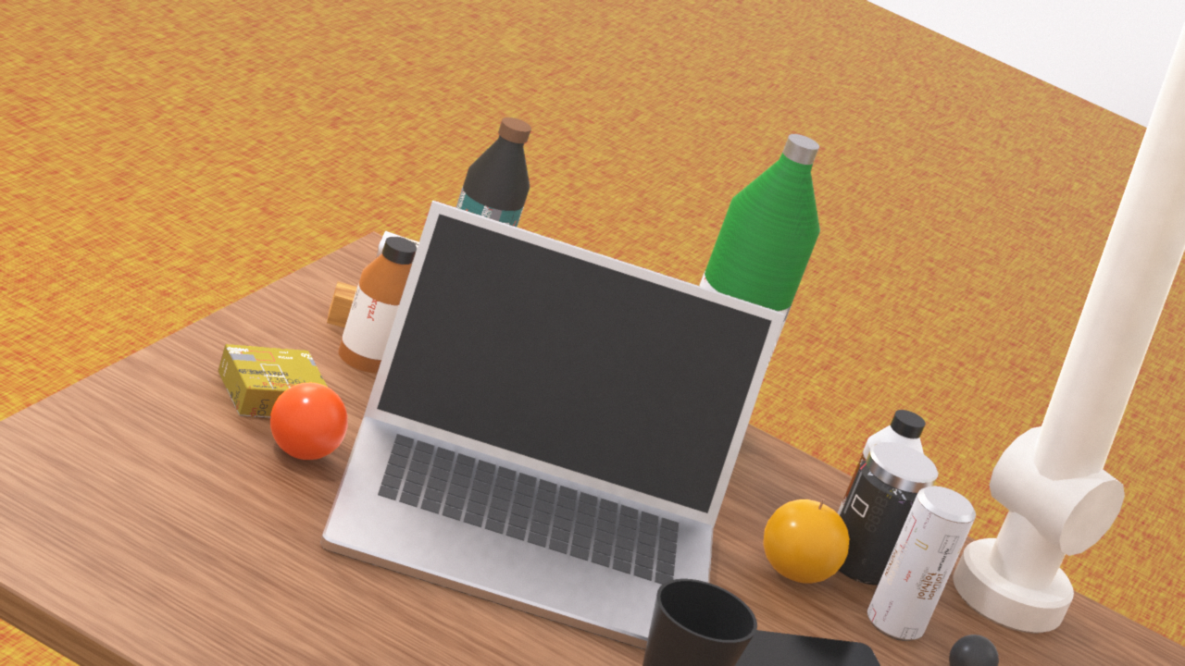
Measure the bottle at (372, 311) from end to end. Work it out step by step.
Real size ≈ 13.0 cm
Endpoints: (355, 367), (397, 237)
Size in the image = √((397 - 355)² + (367 - 237)²) = 137 px
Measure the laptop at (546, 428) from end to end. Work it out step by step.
Real size ≈ 32.8 cm
Endpoints: (377, 374), (726, 486)
Size in the image = √((726 - 377)² + (486 - 374)²) = 367 px
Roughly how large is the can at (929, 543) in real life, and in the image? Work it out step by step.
Real size ≈ 14.2 cm
Endpoints: (889, 637), (953, 490)
Size in the image = √((953 - 889)² + (637 - 490)²) = 160 px
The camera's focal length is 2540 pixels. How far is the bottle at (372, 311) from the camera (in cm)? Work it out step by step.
Depth = focal length · real size / size in the image = 2540 · 13.0 / 137 = 241.0 cm
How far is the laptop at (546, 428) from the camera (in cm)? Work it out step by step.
Depth = focal length · real size / size in the image = 2540 · 32.8 / 367 = 227.0 cm
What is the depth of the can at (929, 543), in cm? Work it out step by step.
Depth = focal length · real size / size in the image = 2540 · 14.2 / 160 = 225.4 cm
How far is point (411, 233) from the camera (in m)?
4.724
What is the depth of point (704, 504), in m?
2.280
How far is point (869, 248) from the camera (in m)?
5.359
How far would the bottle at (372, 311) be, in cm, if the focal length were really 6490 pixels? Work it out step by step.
Depth = focal length · real size / size in the image = 6490 · 13.0 / 137 = 615.8 cm
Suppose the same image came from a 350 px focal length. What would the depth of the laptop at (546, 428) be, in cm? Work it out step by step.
Depth = focal length · real size / size in the image = 350 · 32.8 / 367 = 31.3 cm
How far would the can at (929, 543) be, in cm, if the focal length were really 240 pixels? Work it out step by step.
Depth = focal length · real size / size in the image = 240 · 14.2 / 160 = 21.3 cm
